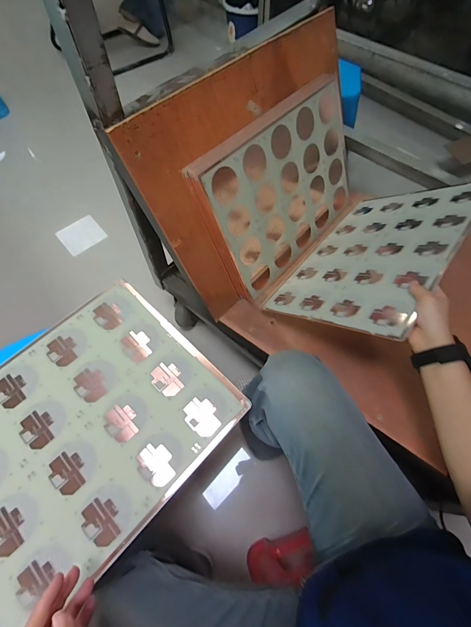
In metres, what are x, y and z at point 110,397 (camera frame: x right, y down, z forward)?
(-0.188, 0.125, 0.492)

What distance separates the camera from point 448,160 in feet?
3.820

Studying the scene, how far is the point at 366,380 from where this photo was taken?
23.95 inches

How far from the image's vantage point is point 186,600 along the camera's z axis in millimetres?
430

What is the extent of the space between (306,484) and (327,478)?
4.5 centimetres

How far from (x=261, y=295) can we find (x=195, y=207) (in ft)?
0.900

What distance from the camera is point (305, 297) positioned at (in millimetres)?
645

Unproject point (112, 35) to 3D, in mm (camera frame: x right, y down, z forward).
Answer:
(-673, -1543, 1655)

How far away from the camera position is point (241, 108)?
571 mm

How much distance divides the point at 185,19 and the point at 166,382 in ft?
8.723

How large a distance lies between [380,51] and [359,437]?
78.9 centimetres

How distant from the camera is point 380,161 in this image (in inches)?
31.44

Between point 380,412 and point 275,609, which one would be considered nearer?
point 275,609

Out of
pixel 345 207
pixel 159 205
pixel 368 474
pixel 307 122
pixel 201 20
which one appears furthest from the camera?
pixel 201 20

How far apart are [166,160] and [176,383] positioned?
37.0 centimetres

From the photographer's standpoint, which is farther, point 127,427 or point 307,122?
point 307,122

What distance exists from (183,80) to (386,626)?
736mm

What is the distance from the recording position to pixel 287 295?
0.687 m

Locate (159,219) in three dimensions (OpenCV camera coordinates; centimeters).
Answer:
(-13.4, -17.0, 55.3)

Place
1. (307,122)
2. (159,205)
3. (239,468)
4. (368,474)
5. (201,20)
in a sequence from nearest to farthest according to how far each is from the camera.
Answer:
(368,474) → (159,205) → (307,122) → (239,468) → (201,20)

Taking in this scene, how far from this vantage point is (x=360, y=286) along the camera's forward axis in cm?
57.5

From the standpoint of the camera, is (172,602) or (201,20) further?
(201,20)

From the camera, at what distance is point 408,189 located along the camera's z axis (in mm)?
1301
